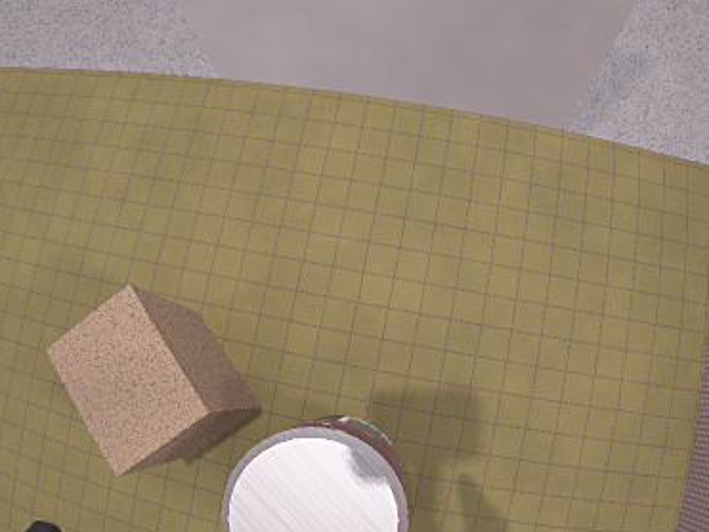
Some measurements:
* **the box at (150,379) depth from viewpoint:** 232 millimetres
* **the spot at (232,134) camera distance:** 362 millimetres
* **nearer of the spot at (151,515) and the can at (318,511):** The can at (318,511)
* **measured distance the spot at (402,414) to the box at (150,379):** 148 millimetres
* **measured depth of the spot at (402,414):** 319 millimetres
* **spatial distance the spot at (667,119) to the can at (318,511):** 1475 millimetres
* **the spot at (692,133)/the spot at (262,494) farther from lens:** The spot at (692,133)
